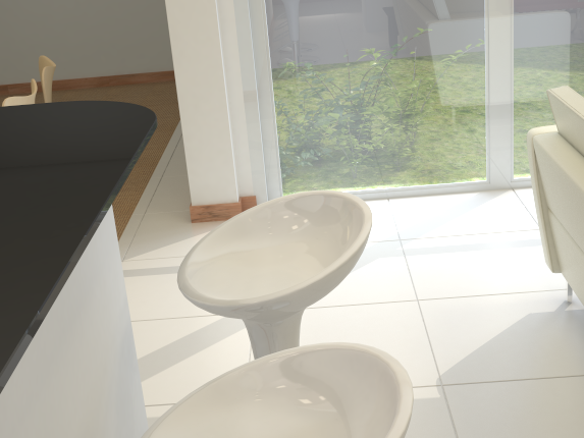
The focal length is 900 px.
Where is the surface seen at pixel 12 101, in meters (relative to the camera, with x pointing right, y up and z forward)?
(-1.29, 0.54, 4.17)

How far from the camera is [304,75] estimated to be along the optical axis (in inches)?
192

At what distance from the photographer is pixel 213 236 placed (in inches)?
84.5

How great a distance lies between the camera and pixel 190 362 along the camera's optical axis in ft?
11.5

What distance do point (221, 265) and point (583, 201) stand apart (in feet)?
4.32

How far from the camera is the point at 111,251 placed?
2.01 meters

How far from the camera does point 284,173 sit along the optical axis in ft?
16.6

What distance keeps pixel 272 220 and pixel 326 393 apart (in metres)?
0.79

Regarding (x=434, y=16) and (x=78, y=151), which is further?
(x=434, y=16)

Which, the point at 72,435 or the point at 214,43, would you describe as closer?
the point at 72,435

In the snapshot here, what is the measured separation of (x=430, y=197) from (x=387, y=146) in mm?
377

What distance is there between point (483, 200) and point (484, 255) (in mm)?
771

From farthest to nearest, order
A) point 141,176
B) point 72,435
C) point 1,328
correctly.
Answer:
point 141,176
point 72,435
point 1,328

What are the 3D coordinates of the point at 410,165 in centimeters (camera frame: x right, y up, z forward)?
(66, 30, 504)

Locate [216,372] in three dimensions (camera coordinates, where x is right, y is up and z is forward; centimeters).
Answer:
(-29, -58, 341)

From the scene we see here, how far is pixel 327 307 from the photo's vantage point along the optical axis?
12.7 ft

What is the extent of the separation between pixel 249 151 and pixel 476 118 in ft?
4.13

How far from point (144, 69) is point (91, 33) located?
61cm

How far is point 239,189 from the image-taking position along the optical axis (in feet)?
16.5

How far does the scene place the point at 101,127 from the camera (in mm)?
2065

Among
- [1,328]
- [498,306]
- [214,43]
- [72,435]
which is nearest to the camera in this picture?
[1,328]

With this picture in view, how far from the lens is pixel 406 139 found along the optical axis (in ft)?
16.4

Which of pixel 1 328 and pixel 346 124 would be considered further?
pixel 346 124
